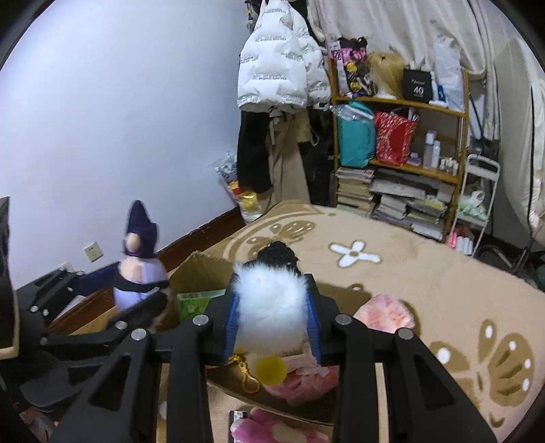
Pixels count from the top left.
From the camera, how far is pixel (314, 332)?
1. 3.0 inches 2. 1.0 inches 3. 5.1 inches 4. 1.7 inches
1
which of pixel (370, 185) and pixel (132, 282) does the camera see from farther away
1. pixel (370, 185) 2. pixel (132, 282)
1
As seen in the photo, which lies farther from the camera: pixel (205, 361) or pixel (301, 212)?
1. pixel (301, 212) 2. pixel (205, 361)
1
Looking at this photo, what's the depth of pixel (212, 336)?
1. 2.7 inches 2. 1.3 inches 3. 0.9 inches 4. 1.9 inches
1
